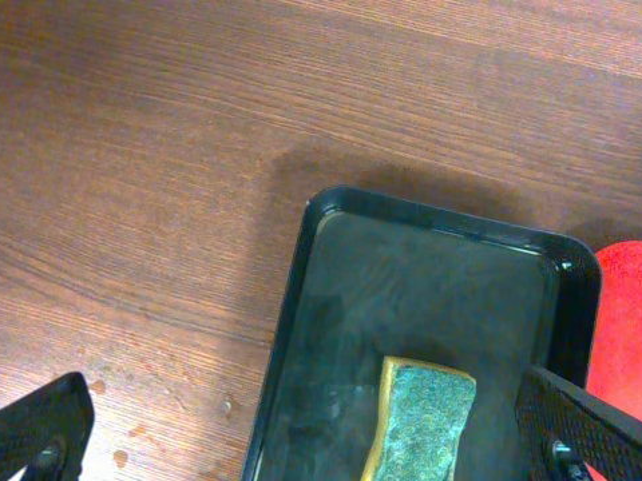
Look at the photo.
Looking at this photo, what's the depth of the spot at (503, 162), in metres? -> around 0.327 m
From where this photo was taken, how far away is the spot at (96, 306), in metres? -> around 0.309 m
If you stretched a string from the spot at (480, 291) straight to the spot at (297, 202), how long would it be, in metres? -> around 0.145 m
